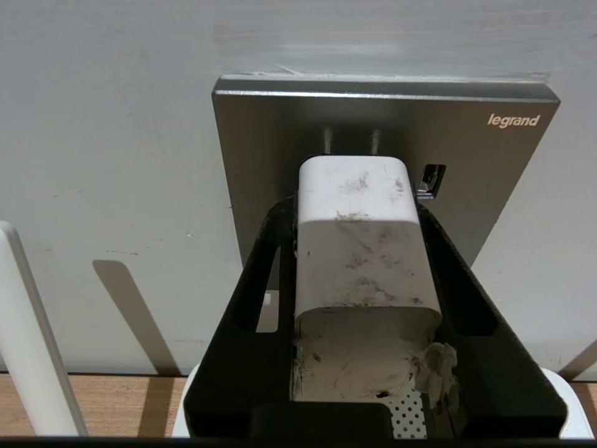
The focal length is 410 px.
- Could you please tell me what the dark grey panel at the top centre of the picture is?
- A wall socket plate
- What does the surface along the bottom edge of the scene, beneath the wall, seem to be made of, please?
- Wood or a wood-look material
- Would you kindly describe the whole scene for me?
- A black gripper reaches towards a pale wall, with a scuffed white block-shaped object between its fingers. Behind it is a dark grey Legrand plate on the wall, and a wood-look surface runs along the bottom. A white bar stands at the left, and shadows fall across the wall.
- What's the depth of the adapter seen at (361, 242) in this frame? Use centimetres. No need to be exact. Use a full sentence.
- In camera coordinates, the adapter seen at (361, 242) has a depth of 10 cm.
- What's the camera's distance to the spot at (385, 302)? Use centimetres. No need to be exact. Use a full sentence.
- In this image, the depth of the spot at (385, 302) is roughly 8 cm.
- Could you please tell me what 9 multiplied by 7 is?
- 63
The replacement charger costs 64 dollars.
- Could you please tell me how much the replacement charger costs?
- 64 dollars
